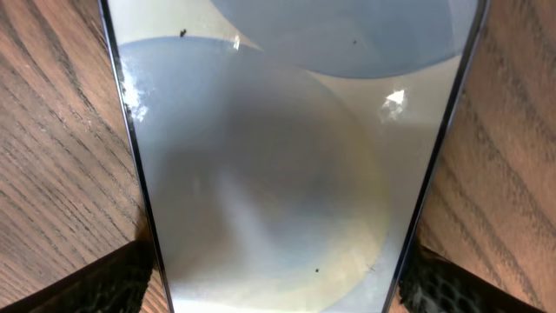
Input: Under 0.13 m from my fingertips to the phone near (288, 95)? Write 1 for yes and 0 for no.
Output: 1
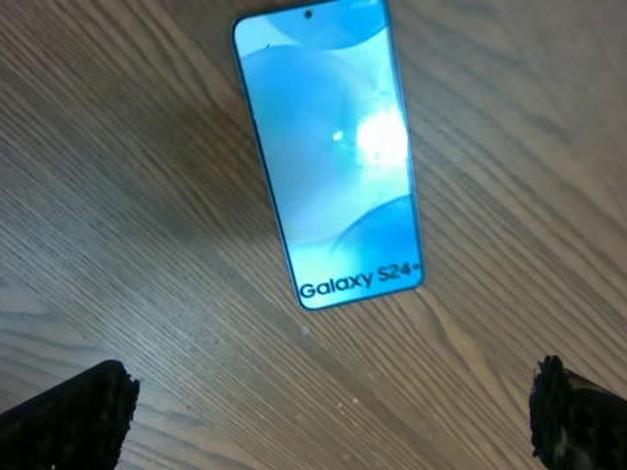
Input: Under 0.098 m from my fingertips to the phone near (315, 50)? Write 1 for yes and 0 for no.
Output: 0
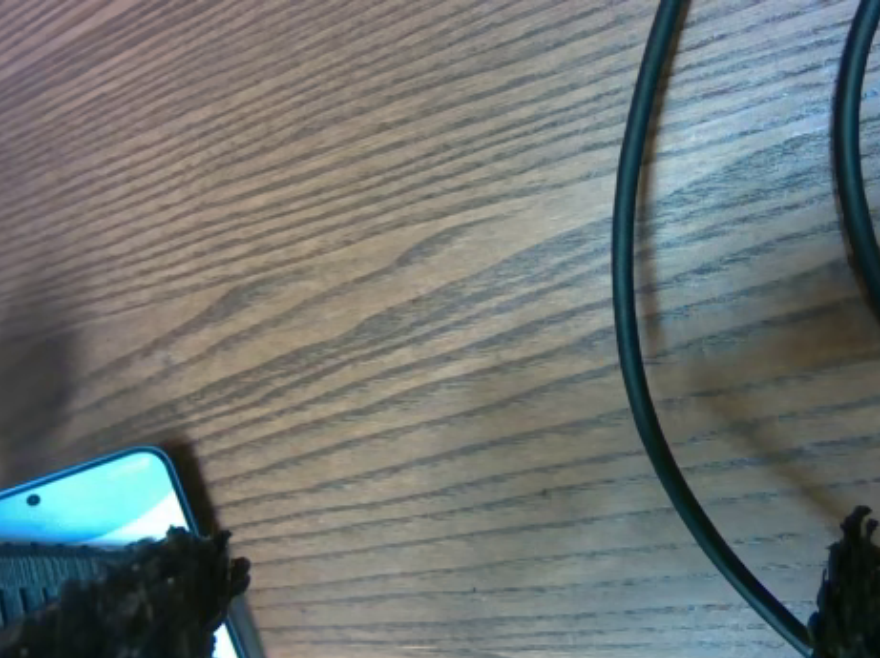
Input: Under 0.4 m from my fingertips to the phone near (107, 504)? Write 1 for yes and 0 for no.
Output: 1
